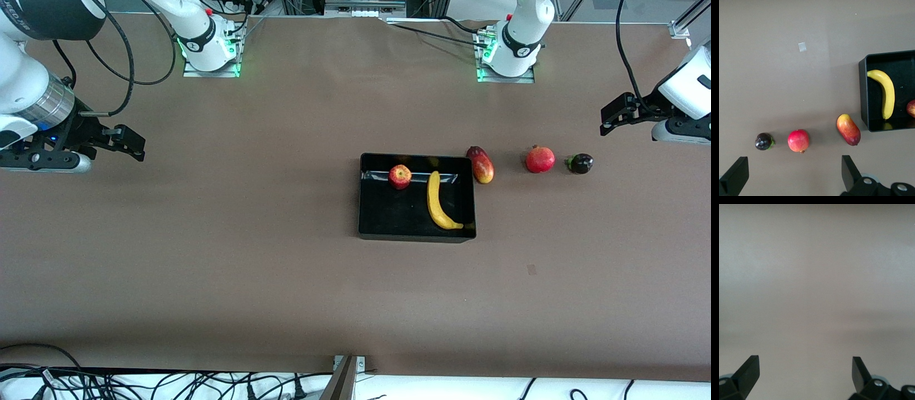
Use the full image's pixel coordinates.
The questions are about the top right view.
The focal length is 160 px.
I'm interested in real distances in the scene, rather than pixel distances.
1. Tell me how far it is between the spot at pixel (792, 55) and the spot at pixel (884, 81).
32.9 cm.
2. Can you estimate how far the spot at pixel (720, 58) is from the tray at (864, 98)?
53.2 cm.
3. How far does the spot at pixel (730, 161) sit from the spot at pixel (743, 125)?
16.6 cm.
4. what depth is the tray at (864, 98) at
54.7 cm.
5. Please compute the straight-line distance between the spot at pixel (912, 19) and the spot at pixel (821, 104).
43.0 cm.
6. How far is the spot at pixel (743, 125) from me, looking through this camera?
59.3 cm.
